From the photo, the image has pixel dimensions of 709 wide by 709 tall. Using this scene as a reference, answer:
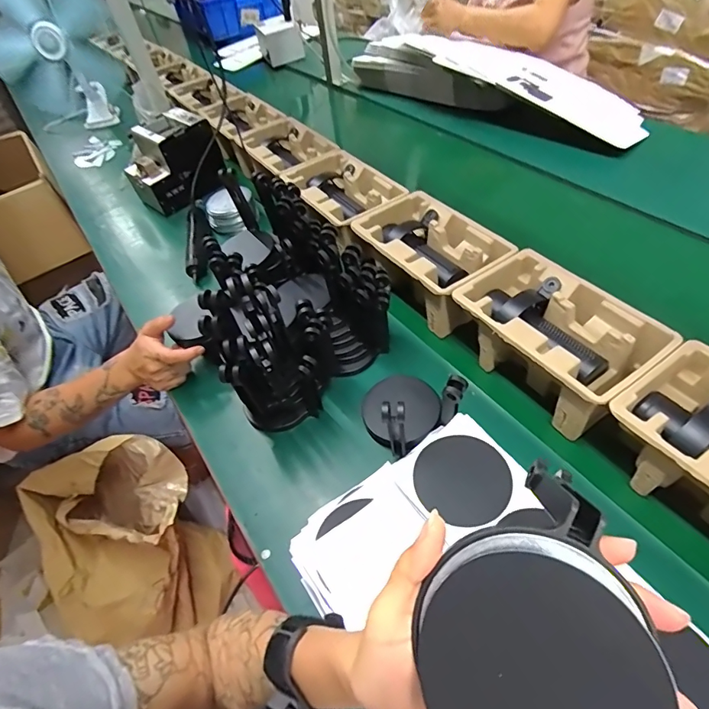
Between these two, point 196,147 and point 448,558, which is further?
point 196,147

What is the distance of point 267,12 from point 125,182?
1253 millimetres

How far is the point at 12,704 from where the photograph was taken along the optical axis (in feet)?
0.737

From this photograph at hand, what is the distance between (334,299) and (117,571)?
2.572 feet

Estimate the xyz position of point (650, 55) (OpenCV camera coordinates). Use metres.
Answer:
(0.981, -0.991, 1.455)

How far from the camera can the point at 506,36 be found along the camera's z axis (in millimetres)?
1197

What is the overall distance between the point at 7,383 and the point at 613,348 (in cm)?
82.2

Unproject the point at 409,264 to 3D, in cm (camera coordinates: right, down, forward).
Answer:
(7.9, -12.8, 62.7)

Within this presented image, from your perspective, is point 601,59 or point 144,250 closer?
point 144,250

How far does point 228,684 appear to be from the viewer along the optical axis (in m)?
0.339

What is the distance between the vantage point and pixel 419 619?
20.2 centimetres

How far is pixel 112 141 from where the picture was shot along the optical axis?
133.3 cm

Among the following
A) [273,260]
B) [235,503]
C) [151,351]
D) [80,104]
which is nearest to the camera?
[235,503]

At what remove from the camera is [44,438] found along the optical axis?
0.694 meters

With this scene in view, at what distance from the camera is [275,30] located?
1461 millimetres

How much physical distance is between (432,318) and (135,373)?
1.465 feet

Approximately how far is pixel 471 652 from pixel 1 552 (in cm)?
153.3

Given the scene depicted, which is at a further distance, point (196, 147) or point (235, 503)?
point (196, 147)

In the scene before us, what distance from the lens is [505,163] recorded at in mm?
1546

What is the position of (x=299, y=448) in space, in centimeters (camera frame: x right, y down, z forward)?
(-7.3, 12.4, 58.1)

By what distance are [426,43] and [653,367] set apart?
1.150 metres

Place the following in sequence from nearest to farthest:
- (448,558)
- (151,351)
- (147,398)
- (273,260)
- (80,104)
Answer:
(448,558), (151,351), (273,260), (147,398), (80,104)

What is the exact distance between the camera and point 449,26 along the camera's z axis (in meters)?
1.213
